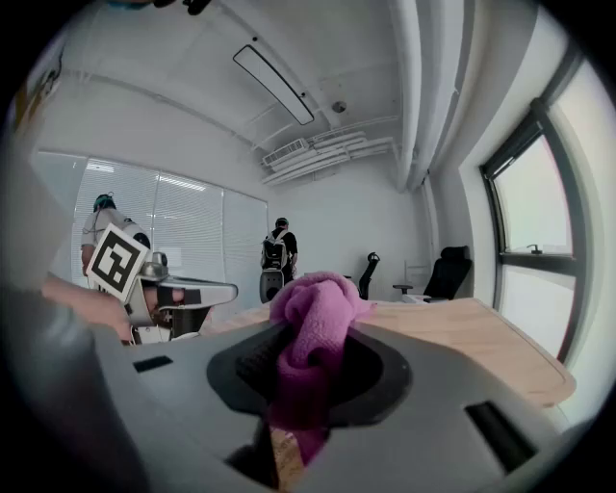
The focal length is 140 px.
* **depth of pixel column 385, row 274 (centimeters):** 224.7
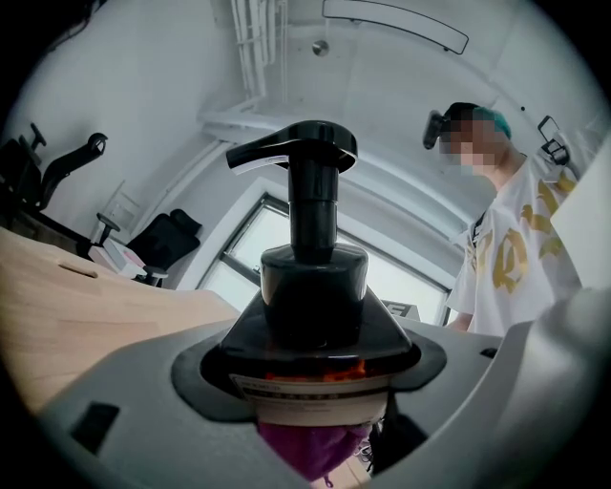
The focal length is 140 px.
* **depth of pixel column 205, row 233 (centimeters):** 118.6
